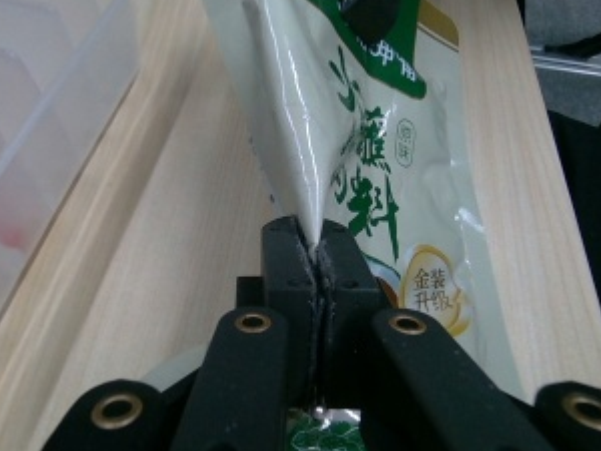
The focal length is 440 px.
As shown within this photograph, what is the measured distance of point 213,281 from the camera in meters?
0.166

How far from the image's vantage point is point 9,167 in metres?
0.129

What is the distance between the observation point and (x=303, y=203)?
0.319 feet

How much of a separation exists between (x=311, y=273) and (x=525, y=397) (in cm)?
11.2

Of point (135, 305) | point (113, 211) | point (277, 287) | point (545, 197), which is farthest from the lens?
point (545, 197)

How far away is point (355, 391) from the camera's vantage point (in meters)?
0.081

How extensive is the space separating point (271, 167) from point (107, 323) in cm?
9.5

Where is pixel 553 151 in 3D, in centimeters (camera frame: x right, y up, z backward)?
(12.0, 3.5, -21.6)

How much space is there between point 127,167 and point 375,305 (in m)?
0.150

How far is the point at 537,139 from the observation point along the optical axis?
220 mm

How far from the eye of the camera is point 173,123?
0.207 m

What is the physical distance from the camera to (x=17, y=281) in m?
0.158

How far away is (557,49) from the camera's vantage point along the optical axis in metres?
1.243

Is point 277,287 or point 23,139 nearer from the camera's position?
point 277,287

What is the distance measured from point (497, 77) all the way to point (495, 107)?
0.080 ft

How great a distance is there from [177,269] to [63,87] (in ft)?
0.260

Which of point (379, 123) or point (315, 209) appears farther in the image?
point (379, 123)

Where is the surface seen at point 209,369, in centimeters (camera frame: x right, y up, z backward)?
(-1.3, -2.0, -6.0)

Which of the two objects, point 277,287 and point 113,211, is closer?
point 277,287

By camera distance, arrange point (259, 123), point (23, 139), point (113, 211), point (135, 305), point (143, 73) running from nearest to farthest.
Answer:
point (259, 123), point (23, 139), point (135, 305), point (113, 211), point (143, 73)

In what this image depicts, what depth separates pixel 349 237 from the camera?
97 mm

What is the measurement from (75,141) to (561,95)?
4.185ft

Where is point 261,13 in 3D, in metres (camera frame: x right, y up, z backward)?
(-0.009, 0.047, -0.096)
